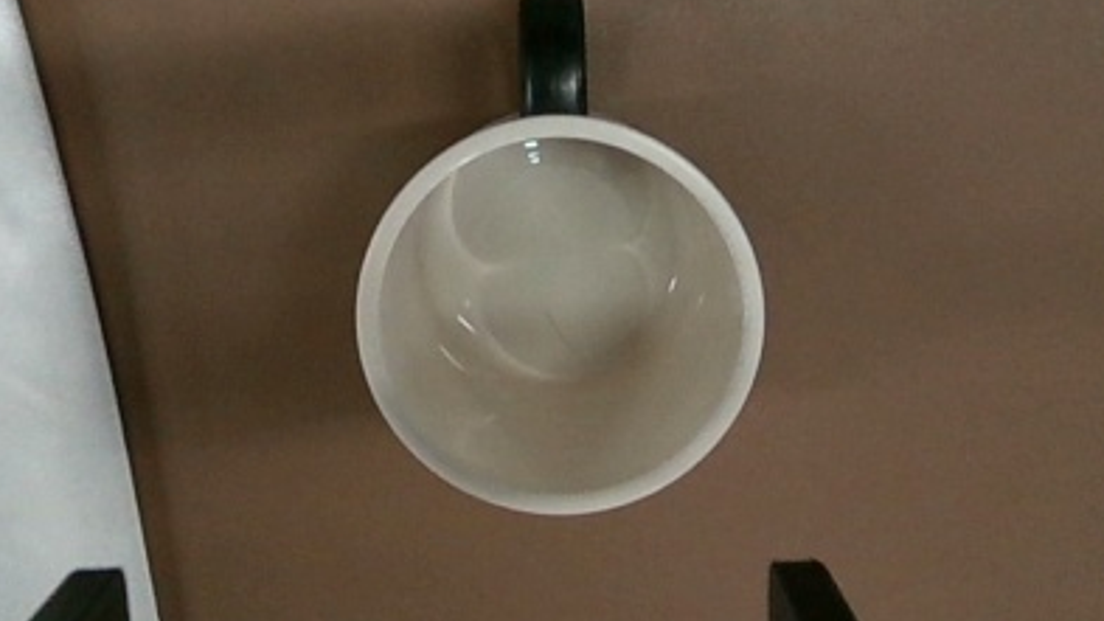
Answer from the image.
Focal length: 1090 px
Prompt: Let's figure out how wide the cup is. Give it in metres. Leave out the unit.
Response: 0.092

Prompt: Which of the cup and the handle is the camera farther from?
Response: cup

